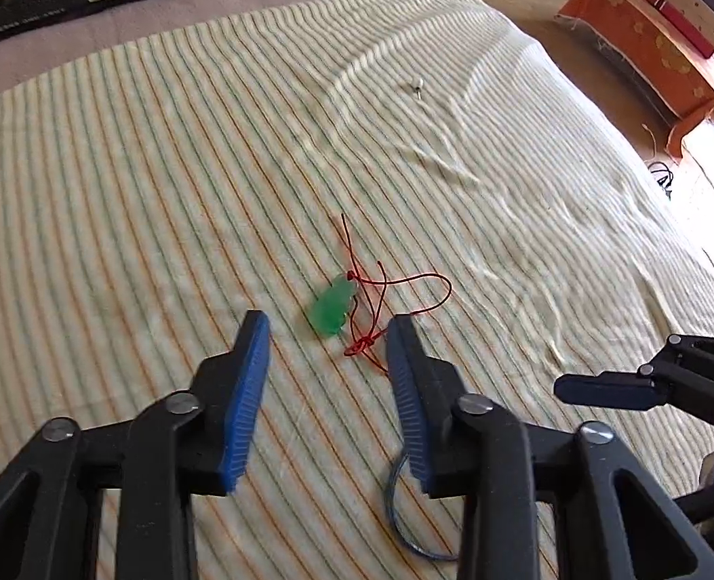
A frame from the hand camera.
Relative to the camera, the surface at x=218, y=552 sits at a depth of 136 mm.
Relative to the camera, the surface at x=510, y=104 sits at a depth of 313 mm.
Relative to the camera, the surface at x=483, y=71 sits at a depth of 319 mm.
